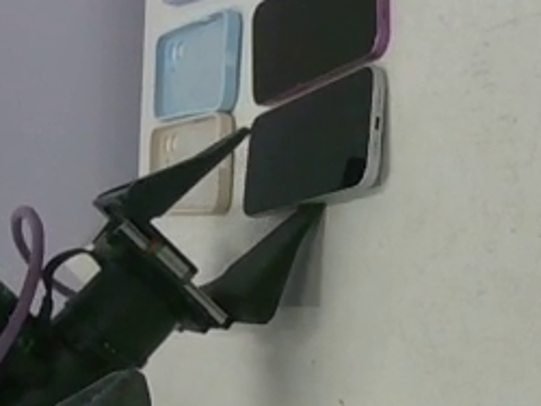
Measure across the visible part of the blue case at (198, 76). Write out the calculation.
Physical size ≈ 7.3 cm
Endpoints: (198, 22), (198, 113)
Apparent size = 113 - 22 = 91 px
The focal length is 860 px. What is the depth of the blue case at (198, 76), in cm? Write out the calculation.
Depth = focal length * physical size / apparent size = 860 * 7.3 / 91 = 69.0 cm
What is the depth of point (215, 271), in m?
0.644
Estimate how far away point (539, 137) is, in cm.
36.6
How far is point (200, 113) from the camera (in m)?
0.668
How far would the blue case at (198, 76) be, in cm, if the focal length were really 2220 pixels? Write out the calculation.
Depth = focal length * physical size / apparent size = 2220 * 7.3 / 91 = 178.1 cm
